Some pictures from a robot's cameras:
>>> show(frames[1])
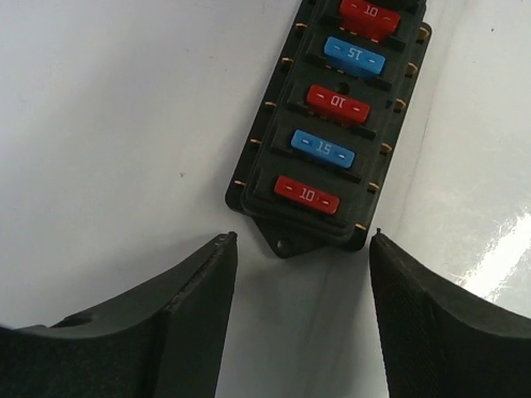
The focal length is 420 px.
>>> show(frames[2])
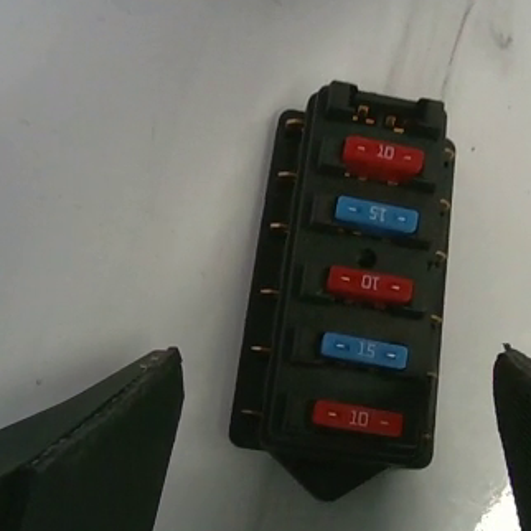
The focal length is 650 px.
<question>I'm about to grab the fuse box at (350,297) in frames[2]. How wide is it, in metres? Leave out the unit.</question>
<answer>0.048</answer>
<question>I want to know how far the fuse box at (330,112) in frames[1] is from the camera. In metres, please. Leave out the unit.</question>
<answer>0.133</answer>
